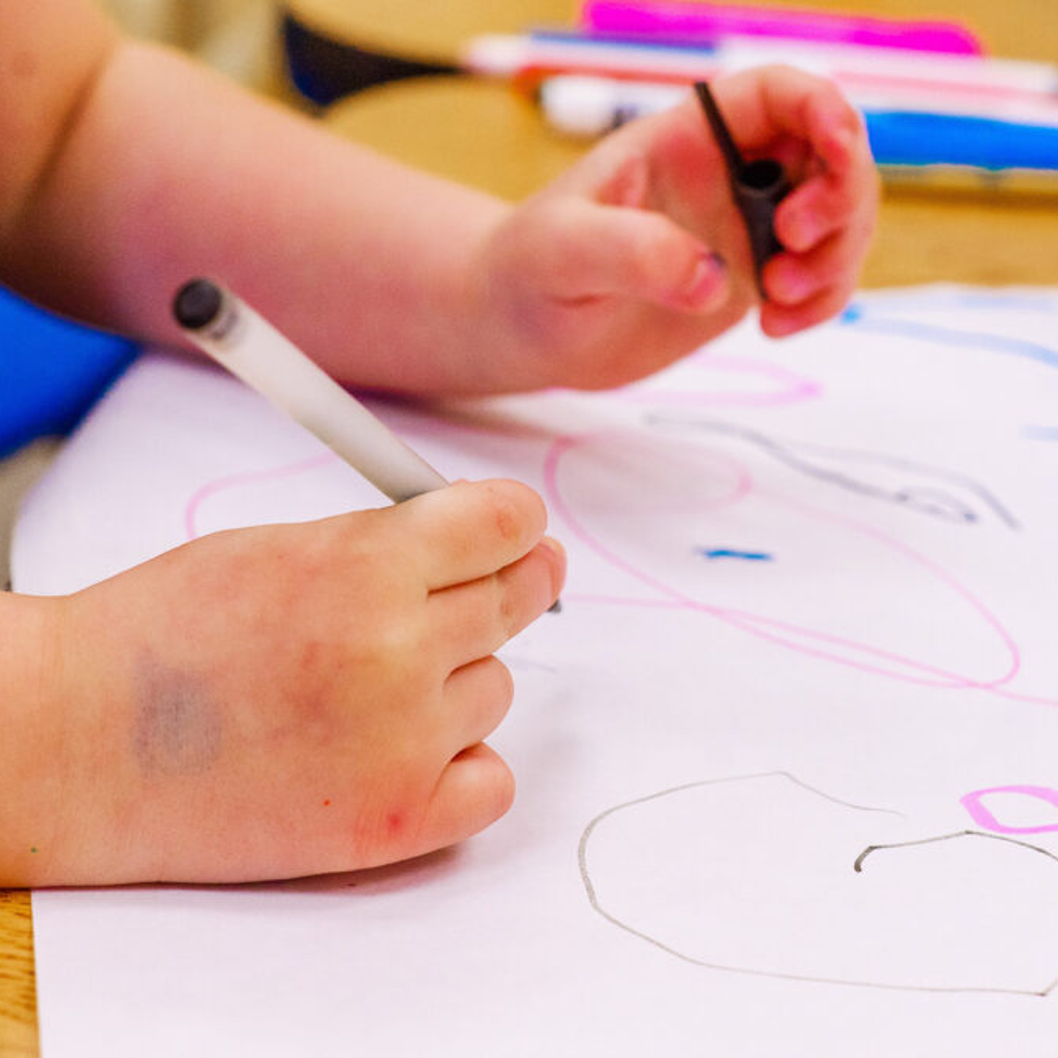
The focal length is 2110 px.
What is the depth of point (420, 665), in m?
0.308
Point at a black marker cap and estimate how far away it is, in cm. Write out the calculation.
Position in the image: (748, 185)
Opposite edges: (704, 82), (765, 293)
Apparent span = √((765 - 704)² + (293 - 82)²) = 220 px
Actual span ≈ 4.4 cm
Distance from the camera = focal length × actual span / apparent span = 2110 × 4.4 / 220 = 42.2 cm
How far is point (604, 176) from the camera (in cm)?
42.7
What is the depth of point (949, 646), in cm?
37.3
